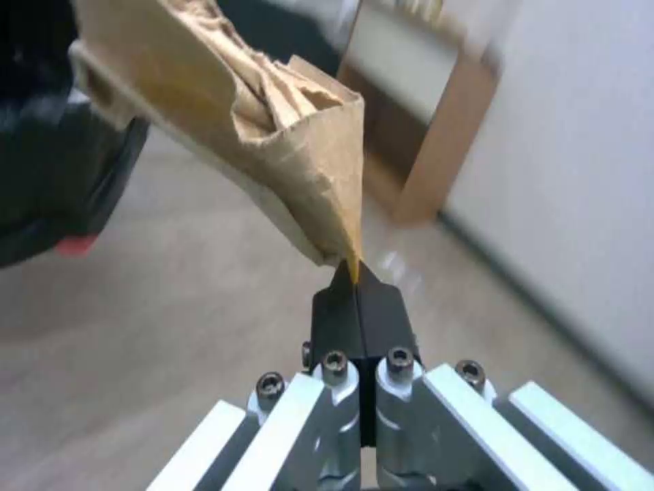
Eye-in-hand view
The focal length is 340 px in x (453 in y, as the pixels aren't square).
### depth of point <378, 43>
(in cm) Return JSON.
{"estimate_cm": 104.2}

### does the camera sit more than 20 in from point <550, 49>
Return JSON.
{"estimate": true}

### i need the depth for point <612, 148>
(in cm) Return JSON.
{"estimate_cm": 93.6}

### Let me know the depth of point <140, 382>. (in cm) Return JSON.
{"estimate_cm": 41.4}

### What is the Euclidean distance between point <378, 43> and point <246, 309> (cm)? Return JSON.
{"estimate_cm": 78.8}

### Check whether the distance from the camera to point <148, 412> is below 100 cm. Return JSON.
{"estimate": true}

